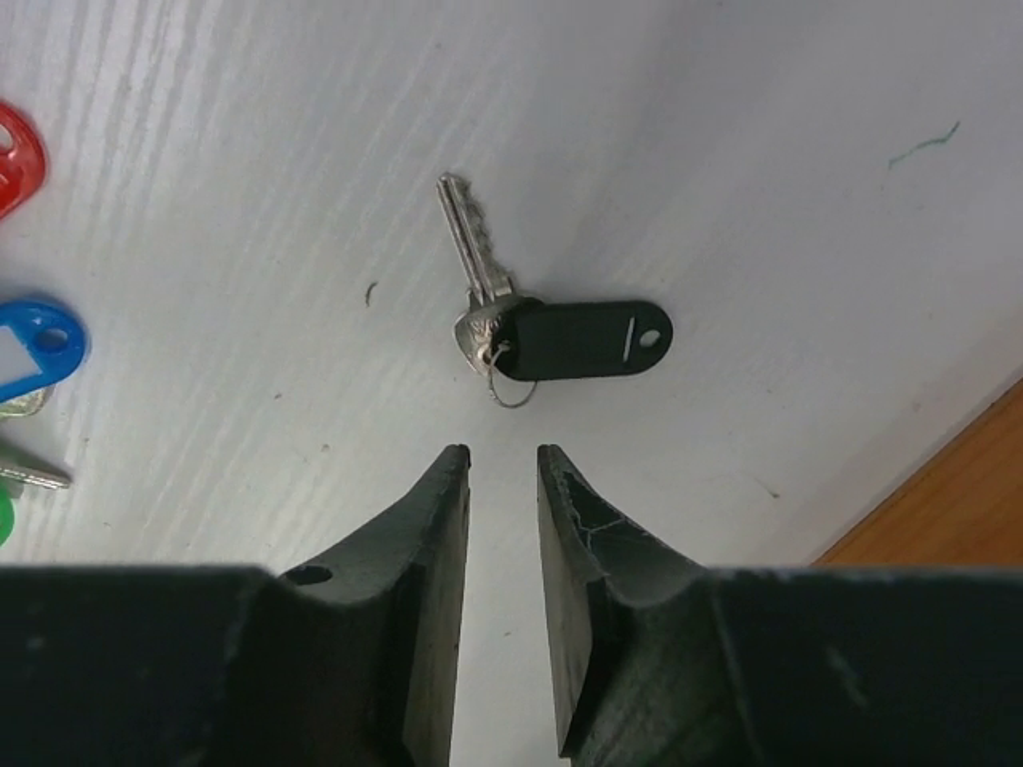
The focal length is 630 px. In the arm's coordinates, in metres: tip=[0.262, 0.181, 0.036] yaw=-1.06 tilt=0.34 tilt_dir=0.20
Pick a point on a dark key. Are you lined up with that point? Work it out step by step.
Dark key: pixel (601, 339)
Going straight down, the gripper lands at: (493, 395)
Error right in the image ~ 0.029 m
Error up in the image ~ 0.018 m
Image right, in the arm's axes = (cos(yaw), sin(yaw)) = (cos(-1.06), sin(-1.06)) = (0.489, -0.872)
Image up, in the arm's axes = (-sin(yaw), cos(yaw)) = (0.872, 0.489)
Move = error right * image right + error up * image up = 0.029 * (0.489, -0.872) + 0.018 * (0.872, 0.489) = (0.030, -0.016) m
Goal = tip + move = (0.262, 0.181) + (0.030, -0.016) = (0.292, 0.165) m
Length of the move = sqrt(0.030**2 + (-0.016)**2) = 0.034 m
Lined up (within 0.02 m)? 0.034 >= 0.02, so no
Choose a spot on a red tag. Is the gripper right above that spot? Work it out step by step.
Red tag: pixel (23, 182)
Going straight down, the gripper lands at: (493, 395)
Error right in the image ~ -0.097 m
Error up in the image ~ 0.061 m
Image right, in the arm's axes = (cos(yaw), sin(yaw)) = (cos(-1.06), sin(-1.06)) = (0.489, -0.872)
Image up, in the arm's axes = (-sin(yaw), cos(yaw)) = (0.872, 0.489)
Move = error right * image right + error up * image up = -0.097 * (0.489, -0.872) + 0.061 * (0.872, 0.489) = (0.006, 0.114) m
Goal = tip + move = (0.262, 0.181) + (0.006, 0.114) = (0.268, 0.295) m
Length of the move = sqrt(0.006**2 + 0.114**2) = 0.114 m
Lined up (within 0.02 m)? 0.114 >= 0.02, so no
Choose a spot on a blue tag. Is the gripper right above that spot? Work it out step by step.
Blue tag: pixel (43, 342)
Going straight down, the gripper lands at: (493, 395)
Error right in the image ~ -0.107 m
Error up in the image ~ 0.024 m
Image right, in the arm's axes = (cos(yaw), sin(yaw)) = (cos(-1.06), sin(-1.06)) = (0.489, -0.872)
Image up, in the arm's axes = (-sin(yaw), cos(yaw)) = (0.872, 0.489)
Move = error right * image right + error up * image up = -0.107 * (0.489, -0.872) + 0.024 * (0.872, 0.489) = (-0.031, 0.105) m
Goal = tip + move = (0.262, 0.181) + (-0.031, 0.105) = (0.231, 0.286) m
Length of the move = sqrt((-0.031)**2 + 0.105**2) = 0.109 m
Lined up (within 0.02 m)? 0.109 >= 0.02, so no
